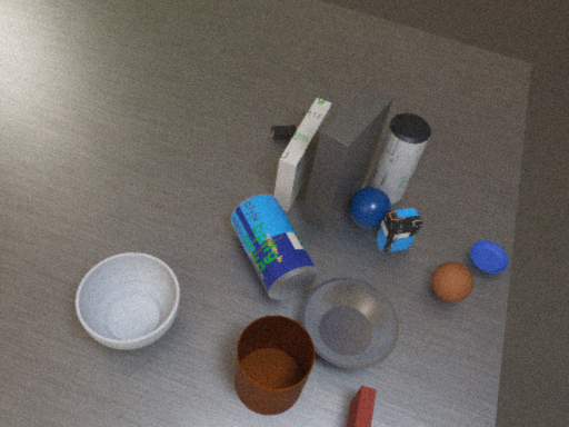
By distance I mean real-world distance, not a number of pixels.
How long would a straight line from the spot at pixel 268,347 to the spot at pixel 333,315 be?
9cm
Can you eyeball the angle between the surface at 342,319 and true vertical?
90°
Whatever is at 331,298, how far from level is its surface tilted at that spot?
48°
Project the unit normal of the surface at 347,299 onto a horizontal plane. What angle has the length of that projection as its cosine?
43°
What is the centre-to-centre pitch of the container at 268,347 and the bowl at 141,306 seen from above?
17cm
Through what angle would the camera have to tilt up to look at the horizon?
53°
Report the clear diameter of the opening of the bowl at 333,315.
11cm
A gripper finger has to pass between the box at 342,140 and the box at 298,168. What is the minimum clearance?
2cm
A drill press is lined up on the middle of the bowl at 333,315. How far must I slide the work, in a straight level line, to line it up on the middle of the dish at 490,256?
23cm
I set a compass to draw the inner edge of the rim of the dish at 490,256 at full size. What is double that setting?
5cm
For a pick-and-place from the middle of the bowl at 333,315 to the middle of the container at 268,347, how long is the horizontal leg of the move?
11cm
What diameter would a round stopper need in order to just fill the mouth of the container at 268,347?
8cm
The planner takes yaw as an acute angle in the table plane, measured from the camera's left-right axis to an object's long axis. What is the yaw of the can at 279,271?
64°
